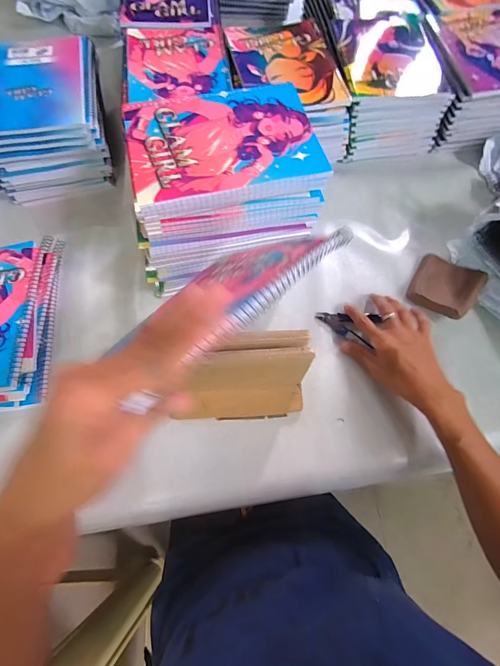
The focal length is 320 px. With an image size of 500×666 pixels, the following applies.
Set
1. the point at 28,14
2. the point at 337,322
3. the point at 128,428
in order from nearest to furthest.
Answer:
the point at 128,428
the point at 337,322
the point at 28,14

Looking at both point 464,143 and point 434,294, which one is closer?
point 434,294

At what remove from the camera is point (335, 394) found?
16.59 inches

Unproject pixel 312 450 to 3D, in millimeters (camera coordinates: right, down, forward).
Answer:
(77, 143, 395)

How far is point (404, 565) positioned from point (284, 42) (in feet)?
4.70

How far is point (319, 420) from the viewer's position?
408mm

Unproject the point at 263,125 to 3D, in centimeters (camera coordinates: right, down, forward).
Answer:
(1.4, -22.7, 35.4)

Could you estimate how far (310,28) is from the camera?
1.730ft

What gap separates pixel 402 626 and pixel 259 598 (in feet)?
0.40

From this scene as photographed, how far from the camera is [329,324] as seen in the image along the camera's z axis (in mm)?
455

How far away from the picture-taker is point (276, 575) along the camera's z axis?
331mm

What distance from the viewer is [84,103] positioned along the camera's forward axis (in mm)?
465

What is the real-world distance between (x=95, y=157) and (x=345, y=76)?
1.315 feet

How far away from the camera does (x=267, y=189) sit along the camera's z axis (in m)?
0.33

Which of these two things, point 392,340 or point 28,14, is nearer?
point 392,340

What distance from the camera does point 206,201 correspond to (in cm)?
32.6

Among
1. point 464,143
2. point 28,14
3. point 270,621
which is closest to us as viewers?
point 270,621

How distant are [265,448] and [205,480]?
0.260 feet

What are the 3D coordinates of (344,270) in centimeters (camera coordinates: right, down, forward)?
(14.5, -9.6, 49.8)

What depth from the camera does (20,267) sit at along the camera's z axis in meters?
0.43

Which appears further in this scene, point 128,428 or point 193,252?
point 193,252

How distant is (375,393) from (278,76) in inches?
19.12

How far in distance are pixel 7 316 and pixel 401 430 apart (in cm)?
51.4
